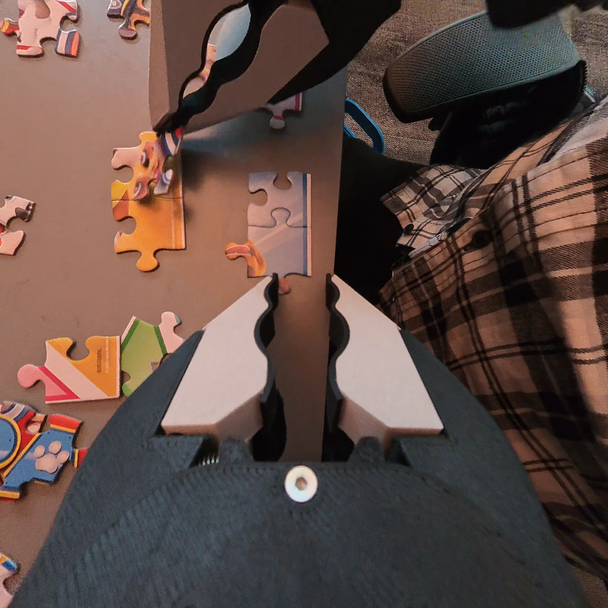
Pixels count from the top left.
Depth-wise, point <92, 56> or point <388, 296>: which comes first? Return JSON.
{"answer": "point <92, 56>"}
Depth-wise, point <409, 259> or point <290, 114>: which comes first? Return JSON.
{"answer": "point <290, 114>"}
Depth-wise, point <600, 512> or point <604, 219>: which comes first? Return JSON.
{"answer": "point <604, 219>"}
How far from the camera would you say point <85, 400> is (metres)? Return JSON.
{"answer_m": 0.141}
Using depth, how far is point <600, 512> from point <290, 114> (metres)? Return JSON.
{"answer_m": 0.290}
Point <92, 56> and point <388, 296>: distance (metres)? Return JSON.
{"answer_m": 0.277}
